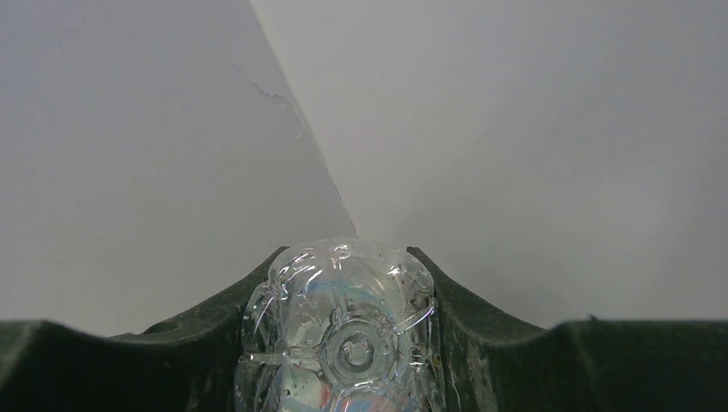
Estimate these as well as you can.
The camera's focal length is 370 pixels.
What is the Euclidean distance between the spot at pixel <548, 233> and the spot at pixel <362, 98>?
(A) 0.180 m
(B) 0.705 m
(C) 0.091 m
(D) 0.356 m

A

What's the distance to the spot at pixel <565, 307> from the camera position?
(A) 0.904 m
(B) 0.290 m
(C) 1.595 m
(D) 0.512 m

B

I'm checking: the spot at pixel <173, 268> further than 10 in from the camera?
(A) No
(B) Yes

B

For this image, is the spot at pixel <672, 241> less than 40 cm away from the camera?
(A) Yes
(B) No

A

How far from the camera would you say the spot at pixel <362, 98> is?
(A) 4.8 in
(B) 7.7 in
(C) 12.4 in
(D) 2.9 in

C

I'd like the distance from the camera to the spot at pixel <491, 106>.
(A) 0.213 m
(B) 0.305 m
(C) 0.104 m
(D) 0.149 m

A

